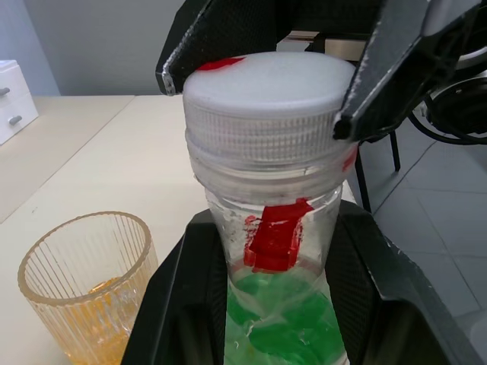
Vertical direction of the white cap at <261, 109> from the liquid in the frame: up
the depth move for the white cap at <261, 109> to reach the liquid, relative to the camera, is farther
